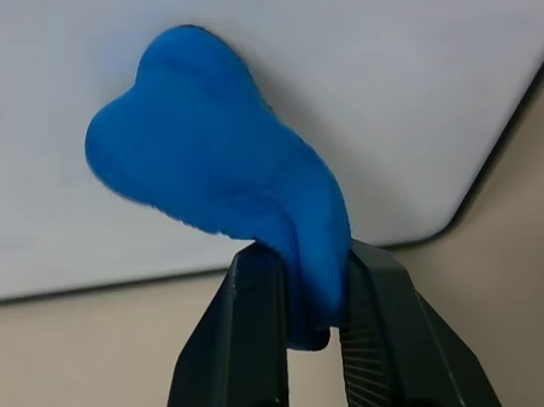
The distance between the lens and the spot at (282, 72) is 0.097 m.
Seen from the camera, the spot at (469, 122) lies at a depth of 0.114 m.
Measured from the camera, the closer of the spot at (496, 135) and the eraser @ (221, 183) is the eraser @ (221, 183).
